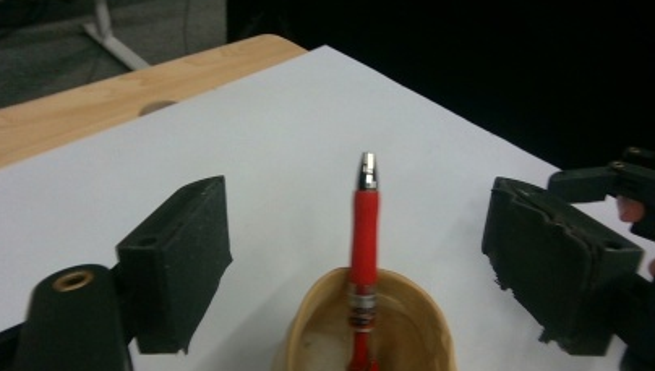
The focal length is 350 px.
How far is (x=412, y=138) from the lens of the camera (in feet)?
1.249

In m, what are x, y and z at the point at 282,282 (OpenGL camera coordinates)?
(-0.029, -0.063, -0.228)

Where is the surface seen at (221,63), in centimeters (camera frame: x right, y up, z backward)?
(-13.3, 15.3, -44.0)

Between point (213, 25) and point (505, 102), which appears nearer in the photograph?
point (505, 102)

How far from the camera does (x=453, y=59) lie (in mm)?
760

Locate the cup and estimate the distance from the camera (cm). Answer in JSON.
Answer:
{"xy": [321, 315], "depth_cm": 15.7}

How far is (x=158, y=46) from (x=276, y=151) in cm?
161.7

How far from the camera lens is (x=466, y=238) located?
0.293 meters

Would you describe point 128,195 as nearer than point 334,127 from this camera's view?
Yes

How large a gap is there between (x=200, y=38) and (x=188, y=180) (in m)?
1.746

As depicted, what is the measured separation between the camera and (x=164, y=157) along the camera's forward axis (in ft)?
0.921

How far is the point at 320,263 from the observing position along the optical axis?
0.245 m

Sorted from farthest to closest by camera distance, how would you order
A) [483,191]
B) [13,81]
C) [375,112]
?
[13,81]
[375,112]
[483,191]

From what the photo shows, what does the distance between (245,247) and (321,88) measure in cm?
23.6

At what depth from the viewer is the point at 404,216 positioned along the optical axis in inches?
11.64

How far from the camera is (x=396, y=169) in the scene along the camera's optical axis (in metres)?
0.338

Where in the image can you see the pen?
(365,227)

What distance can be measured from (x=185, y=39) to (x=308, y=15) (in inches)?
35.59

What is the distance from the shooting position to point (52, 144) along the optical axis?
0.955 ft
